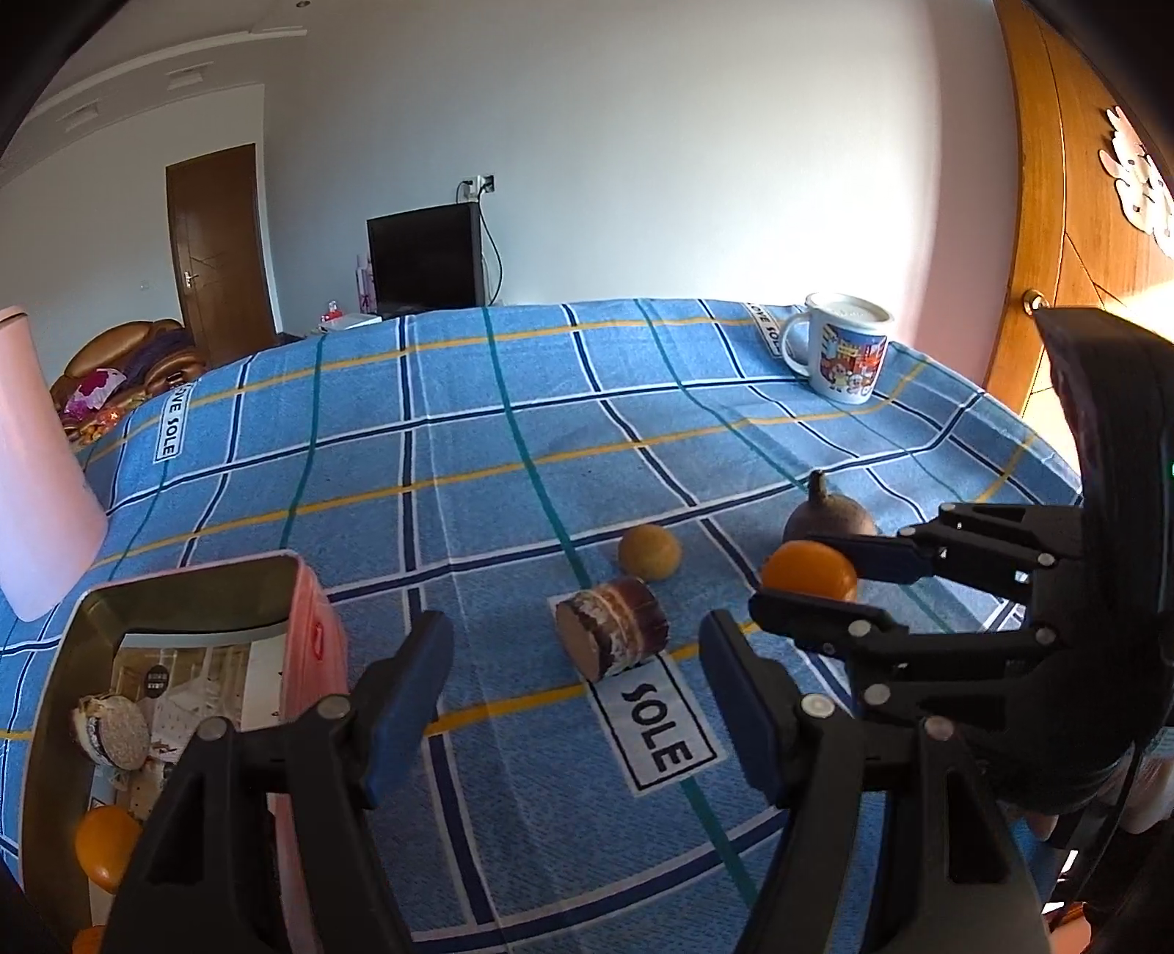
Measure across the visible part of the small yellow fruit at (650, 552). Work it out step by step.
True size ≈ 2.9 cm
Edges: (618, 552), (681, 552)
Size in the image = 681 − 618 = 63 px
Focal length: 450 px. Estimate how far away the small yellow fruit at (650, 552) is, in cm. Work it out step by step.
Distance from the camera = focal length × true size / size in the image = 450 × 2.9 / 63 = 20.7 cm
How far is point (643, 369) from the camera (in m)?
0.39
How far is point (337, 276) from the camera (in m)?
2.34
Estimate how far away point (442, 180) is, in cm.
146.4
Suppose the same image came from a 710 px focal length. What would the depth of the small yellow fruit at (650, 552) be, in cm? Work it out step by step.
Distance from the camera = focal length × true size / size in the image = 710 × 2.9 / 63 = 32.7 cm
